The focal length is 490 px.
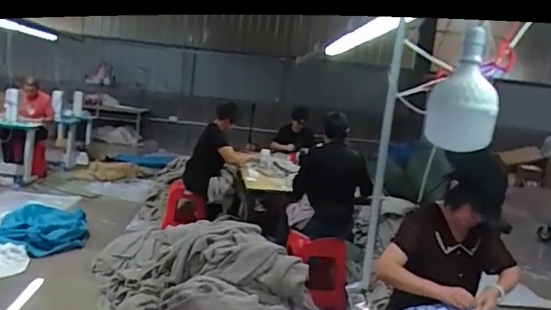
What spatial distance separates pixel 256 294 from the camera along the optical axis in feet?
7.24

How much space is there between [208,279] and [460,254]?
106.9 cm

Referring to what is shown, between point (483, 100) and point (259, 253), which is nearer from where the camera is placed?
point (483, 100)

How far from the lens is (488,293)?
1.61 m

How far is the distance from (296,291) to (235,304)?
0.33m

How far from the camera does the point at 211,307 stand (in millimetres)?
2062

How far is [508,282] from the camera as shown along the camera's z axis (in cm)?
172.7

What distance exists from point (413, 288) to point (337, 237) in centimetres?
122.0

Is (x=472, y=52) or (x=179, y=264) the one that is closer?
(x=472, y=52)

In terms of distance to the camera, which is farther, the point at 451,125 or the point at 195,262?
the point at 195,262

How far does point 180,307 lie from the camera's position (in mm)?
2060

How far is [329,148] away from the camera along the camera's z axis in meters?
2.89

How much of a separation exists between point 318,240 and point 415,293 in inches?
48.06

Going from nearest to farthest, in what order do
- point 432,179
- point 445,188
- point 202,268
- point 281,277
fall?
1. point 445,188
2. point 432,179
3. point 281,277
4. point 202,268

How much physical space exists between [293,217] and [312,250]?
0.740ft

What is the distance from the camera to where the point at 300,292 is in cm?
229.2

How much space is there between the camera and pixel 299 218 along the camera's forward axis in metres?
2.85

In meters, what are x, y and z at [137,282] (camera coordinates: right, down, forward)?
(-0.748, 0.691, 2.662)

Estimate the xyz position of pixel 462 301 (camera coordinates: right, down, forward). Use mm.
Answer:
(609, 477, 1601)

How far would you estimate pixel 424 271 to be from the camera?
1773 mm

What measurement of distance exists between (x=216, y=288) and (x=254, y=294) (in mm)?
194

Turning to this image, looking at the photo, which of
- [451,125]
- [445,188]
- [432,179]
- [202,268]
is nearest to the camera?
[451,125]

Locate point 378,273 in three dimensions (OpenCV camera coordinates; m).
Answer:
(0.369, 0.426, 1.767)
